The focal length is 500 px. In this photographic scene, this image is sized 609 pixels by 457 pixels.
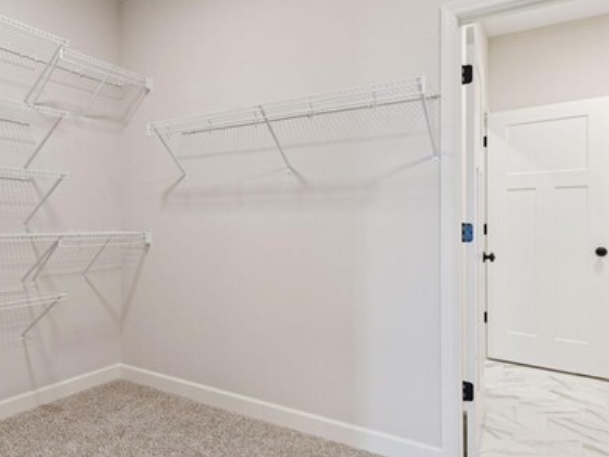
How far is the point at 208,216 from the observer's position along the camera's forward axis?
2748mm

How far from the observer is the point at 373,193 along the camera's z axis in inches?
90.1

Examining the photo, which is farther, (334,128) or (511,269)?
(511,269)

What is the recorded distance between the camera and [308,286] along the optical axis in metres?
2.45

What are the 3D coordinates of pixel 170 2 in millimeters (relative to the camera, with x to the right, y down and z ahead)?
(-800, -1336, 2878)

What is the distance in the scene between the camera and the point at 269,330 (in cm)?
257

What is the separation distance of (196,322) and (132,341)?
557 millimetres

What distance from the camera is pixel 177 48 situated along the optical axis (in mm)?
2854

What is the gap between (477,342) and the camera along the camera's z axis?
7.51 ft

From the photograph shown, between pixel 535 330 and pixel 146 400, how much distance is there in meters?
2.74

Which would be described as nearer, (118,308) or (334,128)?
(334,128)

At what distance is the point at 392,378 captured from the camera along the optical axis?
225 centimetres

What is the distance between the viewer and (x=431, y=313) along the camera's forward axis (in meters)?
2.17

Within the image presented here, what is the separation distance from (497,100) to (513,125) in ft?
0.82

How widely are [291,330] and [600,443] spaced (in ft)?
5.06

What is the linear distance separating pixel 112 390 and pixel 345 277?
1602 mm

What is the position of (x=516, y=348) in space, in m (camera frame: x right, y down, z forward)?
(1.52, 0.88, 3.86)

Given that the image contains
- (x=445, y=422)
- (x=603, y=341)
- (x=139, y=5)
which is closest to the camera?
(x=445, y=422)

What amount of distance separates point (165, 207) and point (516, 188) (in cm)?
255

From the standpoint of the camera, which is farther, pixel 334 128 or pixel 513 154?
pixel 513 154

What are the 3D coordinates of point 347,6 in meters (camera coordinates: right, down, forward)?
(0.18, -1.02, 2.35)

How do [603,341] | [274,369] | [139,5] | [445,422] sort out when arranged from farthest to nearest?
[603,341], [139,5], [274,369], [445,422]

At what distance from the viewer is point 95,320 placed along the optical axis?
2.91 metres
